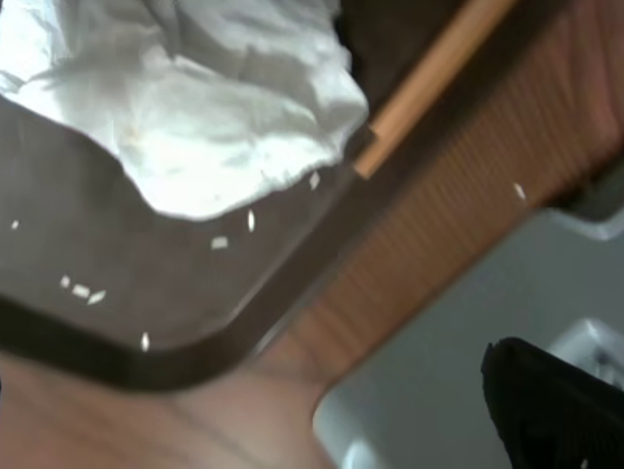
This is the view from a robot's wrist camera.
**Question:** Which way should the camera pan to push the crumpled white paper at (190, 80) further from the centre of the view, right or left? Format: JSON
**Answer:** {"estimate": "right"}

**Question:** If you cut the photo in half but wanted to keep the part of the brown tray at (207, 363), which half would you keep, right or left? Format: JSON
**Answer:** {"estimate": "left"}

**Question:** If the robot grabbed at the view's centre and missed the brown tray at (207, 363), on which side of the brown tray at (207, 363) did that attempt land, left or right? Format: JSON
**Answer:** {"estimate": "right"}

